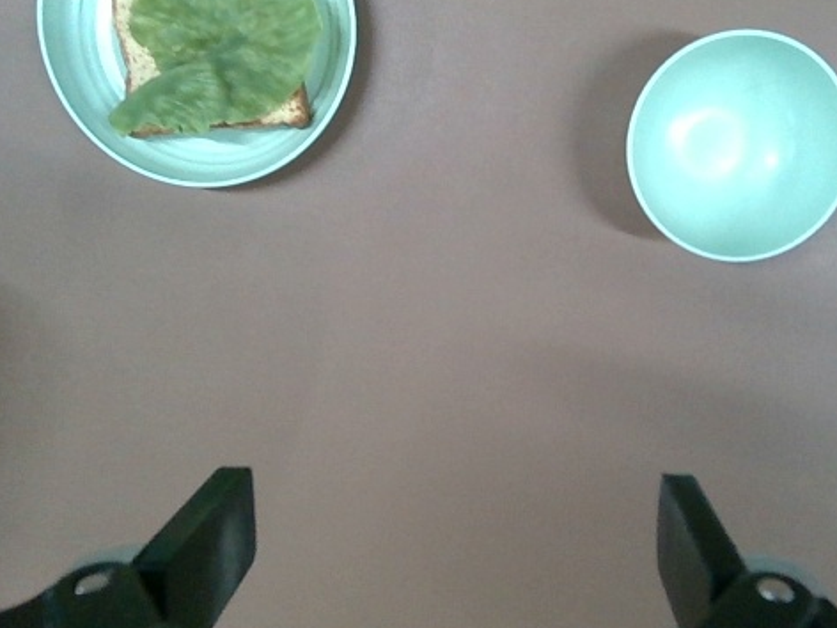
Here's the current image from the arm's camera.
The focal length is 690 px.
[request] wrist cam: the green plate at pixel (x=82, y=57) above or below the jaws' center line, how far
Tell me briefly.
[reply] I'd say 6.3 in up.
[request] Could you tell me how far to the left or right the green plate at pixel (x=82, y=57) is from the fingers? Tell me briefly.
[reply] I'd say 10.1 in to the left.
[request] Is the fingertip distance to the green bowl at pixel (x=740, y=128) shorter than 21 in?
[reply] Yep
[request] Estimate depth: the green plate at pixel (x=82, y=57). Tell me briefly.
[reply] The camera is 17.1 in from the green plate at pixel (x=82, y=57).
